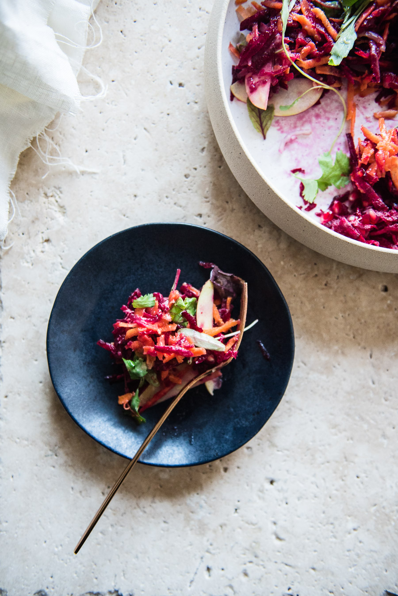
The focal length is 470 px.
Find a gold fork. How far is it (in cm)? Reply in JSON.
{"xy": [159, 425], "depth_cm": 29.1}
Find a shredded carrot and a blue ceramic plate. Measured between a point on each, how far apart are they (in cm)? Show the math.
Shredded carrot: at (350, 99), depth ≈ 32.1 cm
Blue ceramic plate: at (197, 407), depth ≈ 31.7 cm
Offset across the image ≈ 23.2 cm
Depth offset = 32.1 - 31.7 = 0.4 cm
Distance = √(offset across the image² + depth offset²) = √(23.2² + 0.4²) = 23.2 cm
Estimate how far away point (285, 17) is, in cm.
29.1
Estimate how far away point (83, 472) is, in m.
0.333
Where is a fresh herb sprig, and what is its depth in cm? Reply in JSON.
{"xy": [327, 175], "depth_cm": 31.9}
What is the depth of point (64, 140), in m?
0.341
